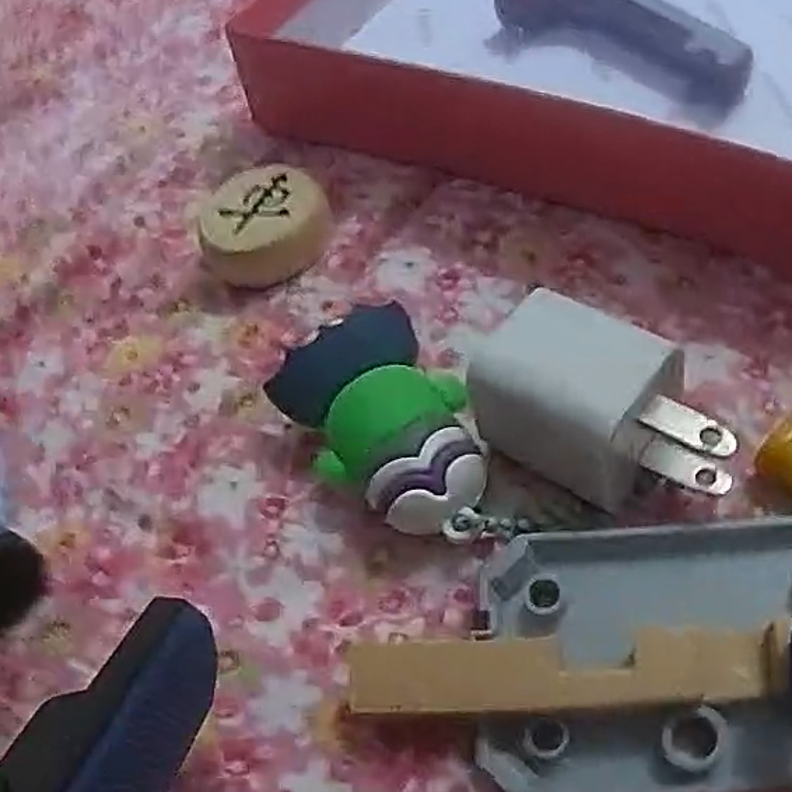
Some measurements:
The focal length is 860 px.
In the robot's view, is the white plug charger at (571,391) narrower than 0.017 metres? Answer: no
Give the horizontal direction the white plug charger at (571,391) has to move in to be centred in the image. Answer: left
